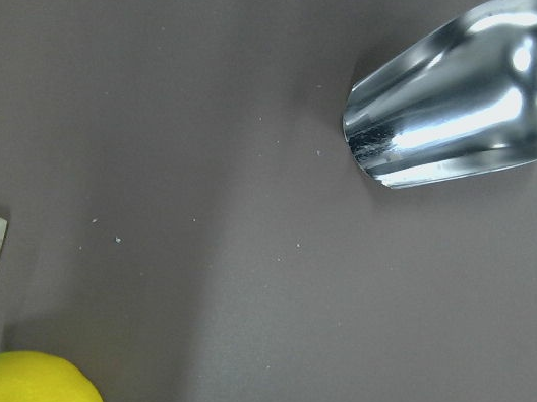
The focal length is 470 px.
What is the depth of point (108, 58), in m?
0.29
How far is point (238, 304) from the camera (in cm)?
31.2
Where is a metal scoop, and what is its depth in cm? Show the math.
Position in the image: (476, 90)
Opposite edges: (452, 19), (531, 161)
Apparent span = √((531 - 452)² + (161 - 19)²) = 162 px
Real span ≈ 9.7 cm
Distance = focal length · real span / apparent span = 470 · 9.7 / 162 = 28.1 cm
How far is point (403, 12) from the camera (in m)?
0.30
